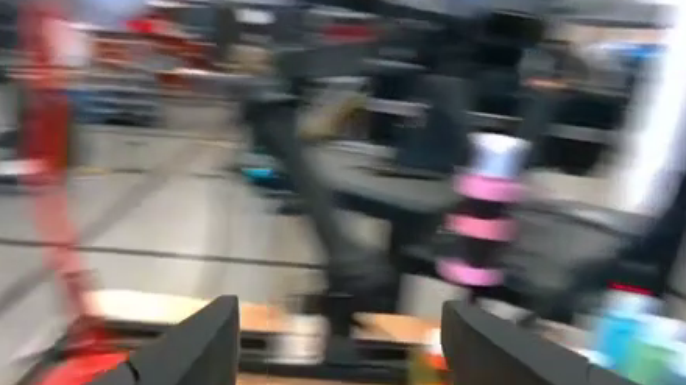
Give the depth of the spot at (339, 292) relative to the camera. approximately 59.9 cm
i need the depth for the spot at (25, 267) approximately 251.3 cm
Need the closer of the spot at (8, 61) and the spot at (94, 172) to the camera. the spot at (8, 61)
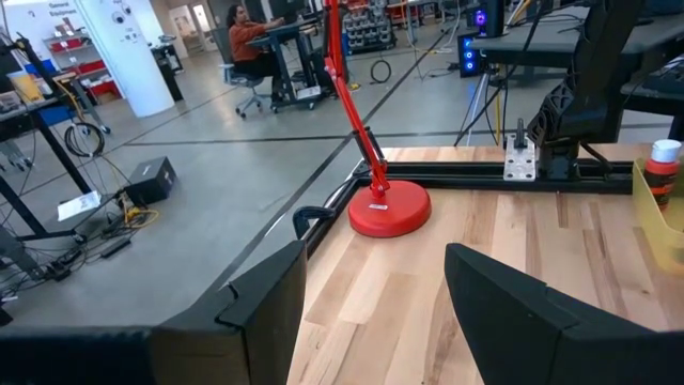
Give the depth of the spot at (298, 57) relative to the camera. approximately 433.9 cm
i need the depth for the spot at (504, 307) approximately 7.4 cm
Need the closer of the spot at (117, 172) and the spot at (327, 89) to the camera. the spot at (117, 172)
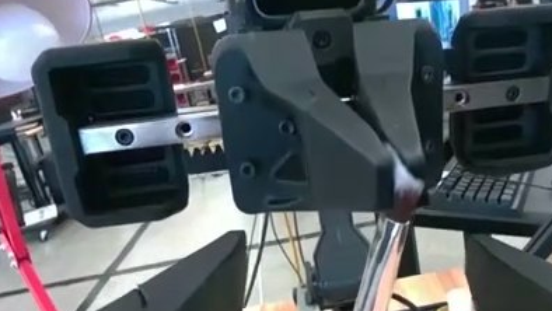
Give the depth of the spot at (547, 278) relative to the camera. approximately 7.5 cm
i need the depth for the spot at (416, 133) approximately 10.1 cm
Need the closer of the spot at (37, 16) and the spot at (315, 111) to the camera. the spot at (315, 111)
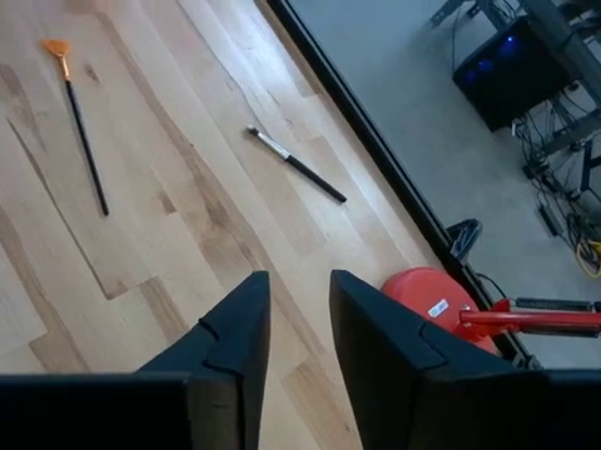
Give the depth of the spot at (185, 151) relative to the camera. approximately 38.3 cm
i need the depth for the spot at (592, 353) approximately 221.6 cm
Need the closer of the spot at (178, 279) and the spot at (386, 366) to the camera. the spot at (386, 366)
